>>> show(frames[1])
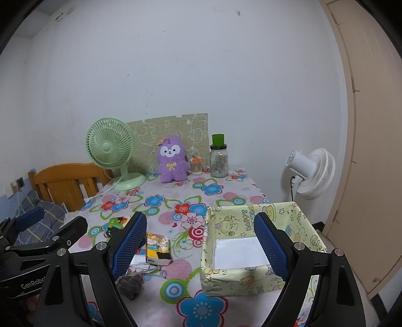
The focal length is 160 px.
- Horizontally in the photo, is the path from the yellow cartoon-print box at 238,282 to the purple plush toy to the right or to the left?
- Left.
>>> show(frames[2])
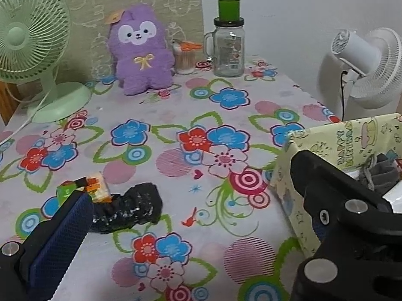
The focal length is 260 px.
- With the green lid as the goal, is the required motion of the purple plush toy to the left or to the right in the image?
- Right.
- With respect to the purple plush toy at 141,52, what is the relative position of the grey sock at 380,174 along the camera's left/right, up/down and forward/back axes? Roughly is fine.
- Right by 362 millimeters, down by 219 millimeters and back by 301 millimeters.
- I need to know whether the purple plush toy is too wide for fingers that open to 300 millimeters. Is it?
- No.
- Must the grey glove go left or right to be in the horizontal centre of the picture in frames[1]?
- Right.
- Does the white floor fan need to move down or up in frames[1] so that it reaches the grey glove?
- Down.
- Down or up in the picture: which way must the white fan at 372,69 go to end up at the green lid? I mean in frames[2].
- Up.
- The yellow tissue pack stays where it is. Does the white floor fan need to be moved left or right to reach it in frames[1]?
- Left.
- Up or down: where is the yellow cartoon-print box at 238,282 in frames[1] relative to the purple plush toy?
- Down.
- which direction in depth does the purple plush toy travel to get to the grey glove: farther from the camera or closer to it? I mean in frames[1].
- Closer.
